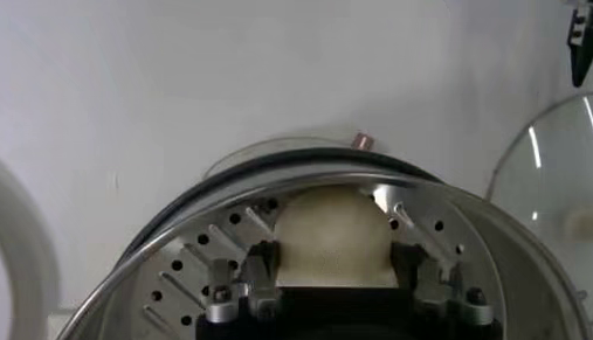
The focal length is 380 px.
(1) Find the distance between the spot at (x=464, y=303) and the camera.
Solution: I'd estimate 14.7 centimetres.
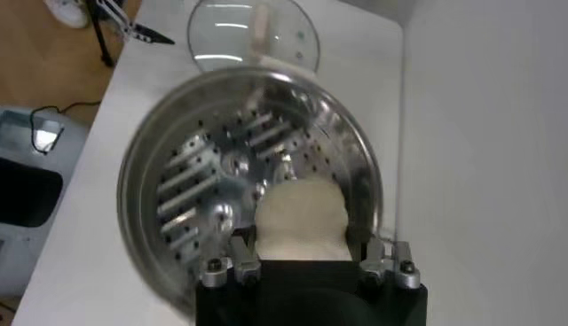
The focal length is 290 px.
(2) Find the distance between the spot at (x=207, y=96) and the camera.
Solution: I'd estimate 37.3 centimetres.
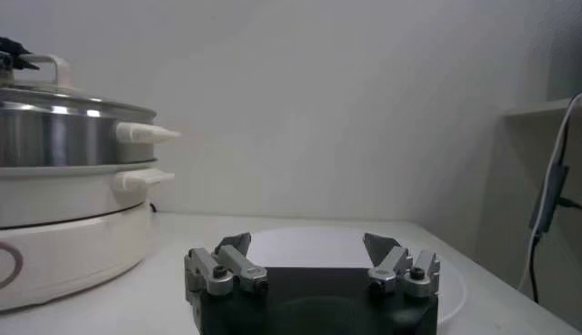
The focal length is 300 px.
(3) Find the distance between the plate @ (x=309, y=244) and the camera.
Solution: I'd estimate 50.6 centimetres.
